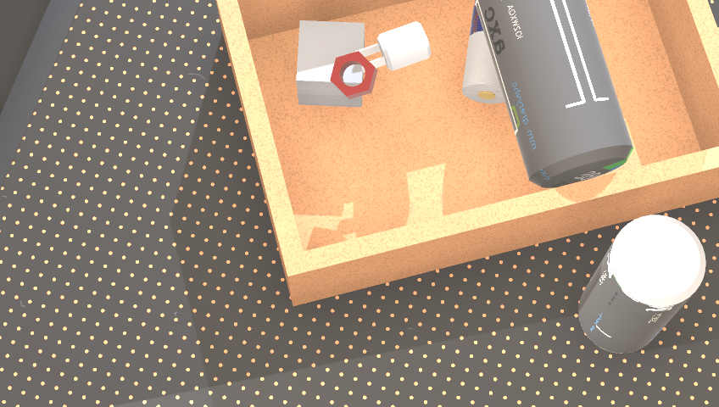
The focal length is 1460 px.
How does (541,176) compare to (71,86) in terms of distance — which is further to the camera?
(71,86)

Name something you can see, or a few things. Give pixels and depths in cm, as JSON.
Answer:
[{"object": "nut", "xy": [343, 65], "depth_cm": 92.2}, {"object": "plug", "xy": [399, 47], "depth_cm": 92.8}]

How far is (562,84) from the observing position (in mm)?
889

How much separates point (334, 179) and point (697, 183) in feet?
0.765

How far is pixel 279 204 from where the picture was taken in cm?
88.4

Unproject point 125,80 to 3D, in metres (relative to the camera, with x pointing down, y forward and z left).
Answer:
(-0.083, 0.989, 0.158)

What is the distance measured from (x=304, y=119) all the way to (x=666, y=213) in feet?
0.810

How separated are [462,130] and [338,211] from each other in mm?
100

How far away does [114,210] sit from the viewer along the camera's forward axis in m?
0.961

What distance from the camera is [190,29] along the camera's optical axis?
1.001 metres

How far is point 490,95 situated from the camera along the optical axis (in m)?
0.963

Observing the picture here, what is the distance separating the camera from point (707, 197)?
958 mm

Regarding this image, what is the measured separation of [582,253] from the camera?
953 mm

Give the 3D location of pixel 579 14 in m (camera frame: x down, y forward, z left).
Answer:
(-0.117, 0.906, -0.136)

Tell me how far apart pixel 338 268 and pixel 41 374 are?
20.6 centimetres

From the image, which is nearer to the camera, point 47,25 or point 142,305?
point 142,305

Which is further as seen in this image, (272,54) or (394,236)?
(272,54)

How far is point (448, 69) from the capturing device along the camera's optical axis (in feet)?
3.244
